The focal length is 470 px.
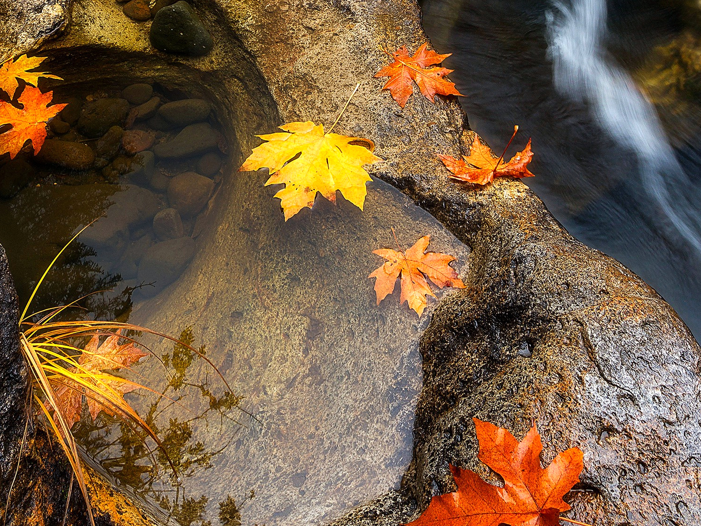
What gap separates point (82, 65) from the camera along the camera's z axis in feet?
10.1

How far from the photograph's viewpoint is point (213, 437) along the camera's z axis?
2.20 meters

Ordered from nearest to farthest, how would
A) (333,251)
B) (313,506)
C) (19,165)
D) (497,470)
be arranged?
1. (497,470)
2. (313,506)
3. (333,251)
4. (19,165)

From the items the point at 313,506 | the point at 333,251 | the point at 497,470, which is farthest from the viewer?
the point at 333,251

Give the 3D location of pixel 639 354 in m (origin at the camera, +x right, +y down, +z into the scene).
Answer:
(0.98, 0.31, 1.66)

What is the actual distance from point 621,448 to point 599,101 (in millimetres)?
2494

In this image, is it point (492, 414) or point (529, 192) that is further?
point (529, 192)

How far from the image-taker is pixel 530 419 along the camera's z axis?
1.53m

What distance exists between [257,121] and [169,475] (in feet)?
6.59

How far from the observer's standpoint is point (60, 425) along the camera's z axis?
1.63 meters

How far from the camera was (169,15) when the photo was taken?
295cm

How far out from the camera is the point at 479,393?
1715 millimetres

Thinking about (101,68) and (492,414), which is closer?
(492,414)

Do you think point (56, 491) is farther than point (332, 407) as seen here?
No

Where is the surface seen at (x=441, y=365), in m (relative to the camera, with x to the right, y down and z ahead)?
(0.37, 0.42, 1.94)

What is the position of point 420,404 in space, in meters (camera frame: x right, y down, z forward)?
(0.29, 0.59, 1.96)

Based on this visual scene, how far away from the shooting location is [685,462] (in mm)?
1489

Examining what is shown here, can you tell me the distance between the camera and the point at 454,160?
7.52ft

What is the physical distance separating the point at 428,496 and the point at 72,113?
3294mm

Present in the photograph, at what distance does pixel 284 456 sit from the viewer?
2.11 meters

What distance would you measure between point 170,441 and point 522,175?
211 centimetres

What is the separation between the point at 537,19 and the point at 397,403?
3093 millimetres

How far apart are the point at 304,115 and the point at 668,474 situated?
214 cm
